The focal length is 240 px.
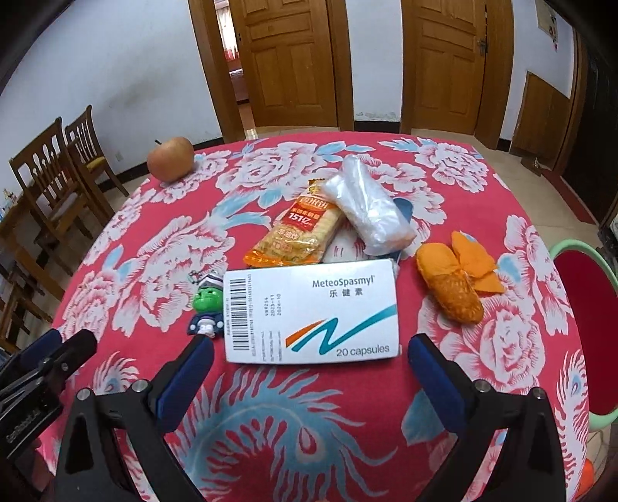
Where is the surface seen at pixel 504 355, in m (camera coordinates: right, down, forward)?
(0.124, 0.056, 0.106)

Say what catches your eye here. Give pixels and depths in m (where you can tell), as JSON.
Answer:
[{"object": "green toy keychain", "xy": [209, 309], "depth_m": 0.135}, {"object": "white capsule box", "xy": [313, 311], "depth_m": 0.112}, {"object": "crumpled clear plastic bag", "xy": [367, 209]}, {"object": "orange snack wrapper", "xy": [296, 236], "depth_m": 0.157}, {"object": "red flowered tablecloth", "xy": [270, 425], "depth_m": 0.104}, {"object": "red stool", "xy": [583, 328]}]

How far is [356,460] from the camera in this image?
0.289ft

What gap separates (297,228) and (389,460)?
0.503 ft

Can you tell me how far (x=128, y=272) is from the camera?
0.185m

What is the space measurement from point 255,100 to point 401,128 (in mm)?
1249

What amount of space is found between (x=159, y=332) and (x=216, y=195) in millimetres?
160

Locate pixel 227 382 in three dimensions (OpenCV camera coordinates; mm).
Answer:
(-48, 66, 121)

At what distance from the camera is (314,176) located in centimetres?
23.6

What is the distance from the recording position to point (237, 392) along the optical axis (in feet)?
0.382

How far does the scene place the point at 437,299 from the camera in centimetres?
13.8

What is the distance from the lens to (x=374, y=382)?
0.114 m

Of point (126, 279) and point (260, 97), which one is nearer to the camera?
point (126, 279)

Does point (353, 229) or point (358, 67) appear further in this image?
point (358, 67)

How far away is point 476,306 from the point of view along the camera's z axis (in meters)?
0.111

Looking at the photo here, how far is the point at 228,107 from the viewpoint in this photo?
138.1 cm

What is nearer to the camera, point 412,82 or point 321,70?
point 412,82

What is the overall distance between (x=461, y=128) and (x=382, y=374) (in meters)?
2.382
